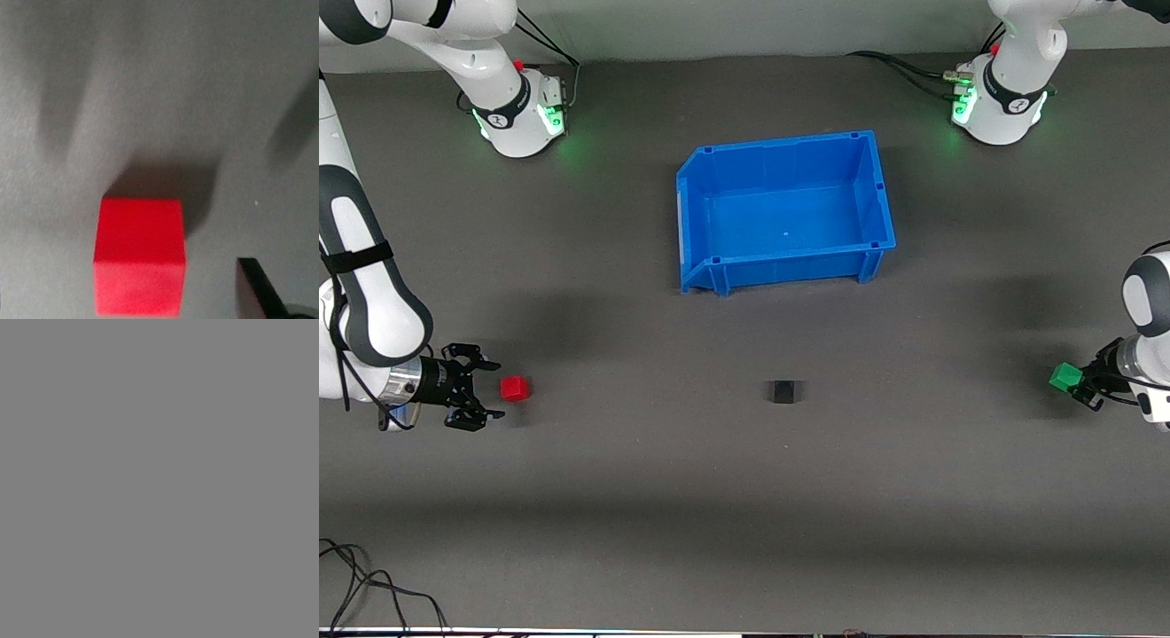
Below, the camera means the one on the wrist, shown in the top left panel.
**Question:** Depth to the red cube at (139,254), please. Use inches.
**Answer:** Close to 5.9 in.

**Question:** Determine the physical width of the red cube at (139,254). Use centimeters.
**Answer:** Just about 3.3 cm.

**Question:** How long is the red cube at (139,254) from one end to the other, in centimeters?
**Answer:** Looks like 4.7 cm.

